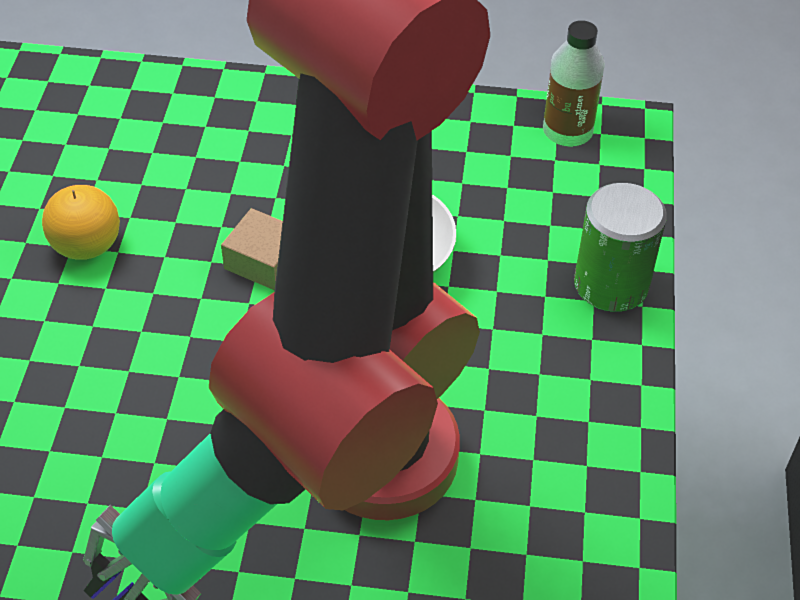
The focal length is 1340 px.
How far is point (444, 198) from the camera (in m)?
1.395
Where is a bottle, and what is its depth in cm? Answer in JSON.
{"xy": [574, 87], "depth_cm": 138.2}
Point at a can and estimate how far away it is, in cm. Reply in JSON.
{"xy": [619, 246], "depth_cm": 122.4}
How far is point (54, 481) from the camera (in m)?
1.173
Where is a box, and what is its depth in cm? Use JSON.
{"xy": [254, 248], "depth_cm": 129.8}
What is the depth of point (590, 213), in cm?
123.5
